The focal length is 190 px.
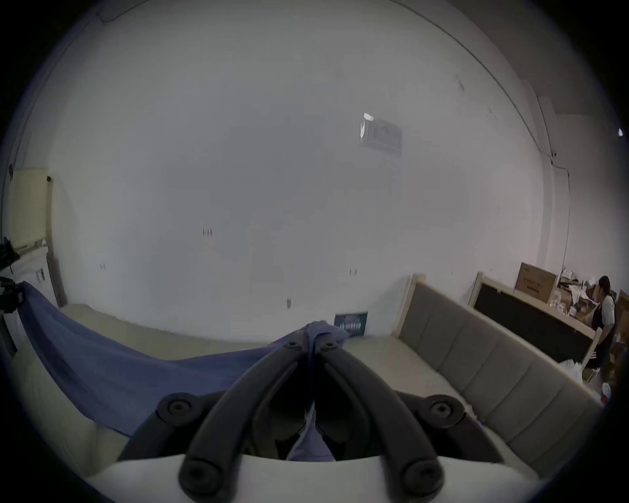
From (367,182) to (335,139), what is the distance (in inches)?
8.40

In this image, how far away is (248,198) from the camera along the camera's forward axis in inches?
24.53

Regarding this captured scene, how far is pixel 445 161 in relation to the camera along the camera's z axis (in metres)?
0.758

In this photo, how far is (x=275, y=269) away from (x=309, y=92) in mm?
730

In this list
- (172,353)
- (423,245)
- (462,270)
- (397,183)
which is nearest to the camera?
(172,353)

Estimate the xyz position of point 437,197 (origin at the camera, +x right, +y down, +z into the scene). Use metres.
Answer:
(0.626, -0.279, 0.793)

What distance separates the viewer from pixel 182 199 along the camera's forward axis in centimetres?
56.2

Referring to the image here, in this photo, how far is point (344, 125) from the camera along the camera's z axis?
0.630 metres

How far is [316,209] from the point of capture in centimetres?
68.8

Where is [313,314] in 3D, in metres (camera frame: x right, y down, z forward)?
(-0.007, 0.273, 0.784)

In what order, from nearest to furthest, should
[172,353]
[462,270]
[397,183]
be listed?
1. [172,353]
2. [397,183]
3. [462,270]

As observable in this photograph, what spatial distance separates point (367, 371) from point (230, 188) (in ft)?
2.236

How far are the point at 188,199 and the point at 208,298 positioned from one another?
0.398 meters

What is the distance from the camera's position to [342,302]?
31.69 inches

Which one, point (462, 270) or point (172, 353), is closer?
point (172, 353)

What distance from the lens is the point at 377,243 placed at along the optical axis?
0.776m

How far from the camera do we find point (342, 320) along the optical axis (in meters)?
0.828

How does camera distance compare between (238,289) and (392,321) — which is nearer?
(238,289)

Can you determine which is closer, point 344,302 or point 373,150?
point 373,150

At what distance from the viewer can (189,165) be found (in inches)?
21.24

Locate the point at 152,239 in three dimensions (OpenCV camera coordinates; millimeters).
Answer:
(-648, -48, 559)

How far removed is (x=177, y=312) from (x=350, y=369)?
0.868 meters

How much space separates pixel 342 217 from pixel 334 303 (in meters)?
0.374
